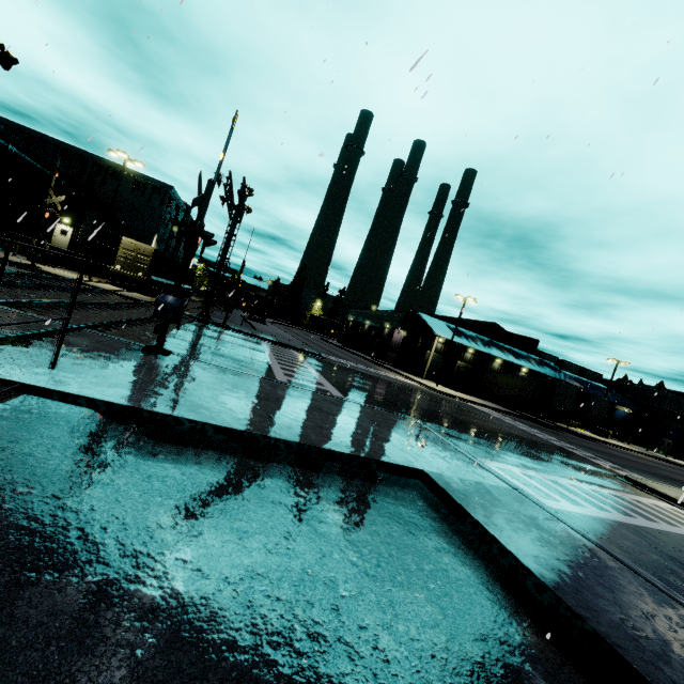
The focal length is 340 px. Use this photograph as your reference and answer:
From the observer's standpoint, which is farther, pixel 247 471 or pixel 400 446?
pixel 400 446

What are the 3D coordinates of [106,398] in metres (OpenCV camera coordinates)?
(-3.78, 0.90, 5.49)

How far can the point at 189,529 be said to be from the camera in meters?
3.82

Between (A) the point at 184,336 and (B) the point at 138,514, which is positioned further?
(A) the point at 184,336

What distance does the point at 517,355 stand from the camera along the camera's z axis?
154ft

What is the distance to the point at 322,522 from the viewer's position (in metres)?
4.87

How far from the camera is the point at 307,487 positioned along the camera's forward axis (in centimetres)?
573

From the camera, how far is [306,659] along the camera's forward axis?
2.81 metres

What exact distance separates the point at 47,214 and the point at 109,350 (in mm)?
20236

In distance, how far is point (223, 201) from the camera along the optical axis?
23094 mm

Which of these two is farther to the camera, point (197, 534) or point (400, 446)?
point (400, 446)

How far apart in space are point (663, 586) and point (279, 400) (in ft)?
25.8

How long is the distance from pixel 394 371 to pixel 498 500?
109ft

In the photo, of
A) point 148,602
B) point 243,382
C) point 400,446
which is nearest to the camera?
point 148,602

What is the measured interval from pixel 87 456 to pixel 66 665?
259cm

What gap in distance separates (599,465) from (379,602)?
67.5ft

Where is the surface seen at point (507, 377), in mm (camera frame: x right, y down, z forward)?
(18588, 4030, 38500)

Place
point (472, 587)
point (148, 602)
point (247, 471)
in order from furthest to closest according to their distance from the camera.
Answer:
1. point (247, 471)
2. point (472, 587)
3. point (148, 602)

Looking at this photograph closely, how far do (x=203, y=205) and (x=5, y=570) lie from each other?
362 inches

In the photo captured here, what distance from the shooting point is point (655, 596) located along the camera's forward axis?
16.0ft

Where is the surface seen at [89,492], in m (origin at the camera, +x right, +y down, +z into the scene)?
(-2.66, 1.58, 3.60)

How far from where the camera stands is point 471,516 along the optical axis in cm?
563

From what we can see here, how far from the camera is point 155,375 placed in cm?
754
